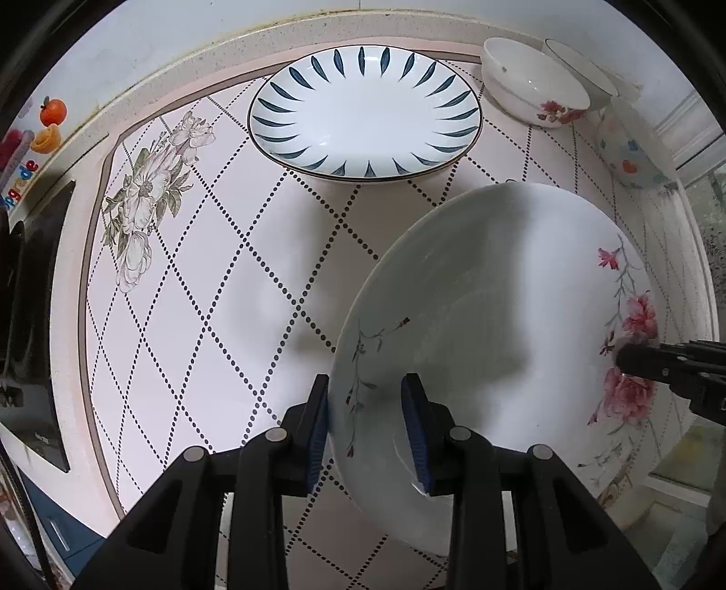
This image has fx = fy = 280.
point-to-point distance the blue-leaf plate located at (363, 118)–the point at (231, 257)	7.0 inches.
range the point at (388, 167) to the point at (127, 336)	11.1 inches.
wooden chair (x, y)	Not visible.
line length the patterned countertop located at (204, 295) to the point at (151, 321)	2.5 inches.
